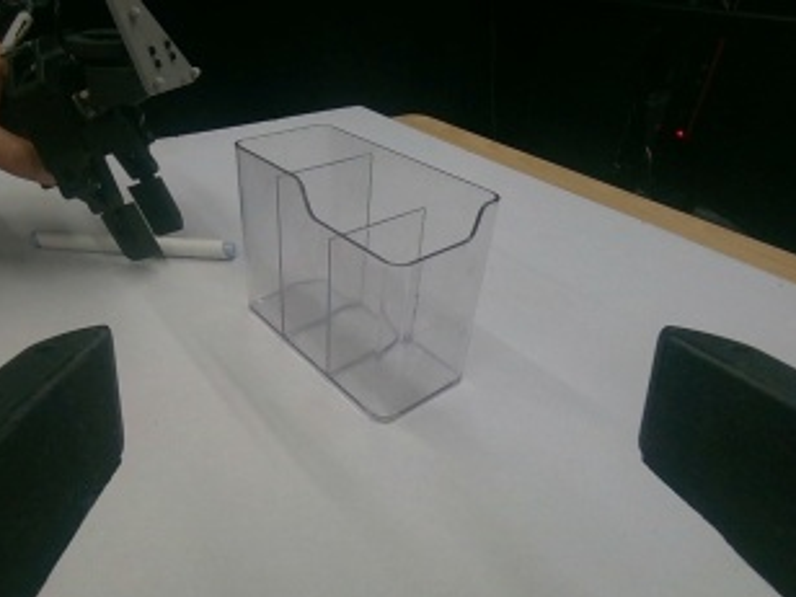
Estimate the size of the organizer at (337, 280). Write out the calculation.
Real size ≈ 12.1 cm
Edges: (324, 374), (374, 144)
Apparent size = √((374 − 324)² + (374 − 144)²) = 235 px
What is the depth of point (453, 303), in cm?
24.9
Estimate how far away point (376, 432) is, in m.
0.262
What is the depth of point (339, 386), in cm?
28.5
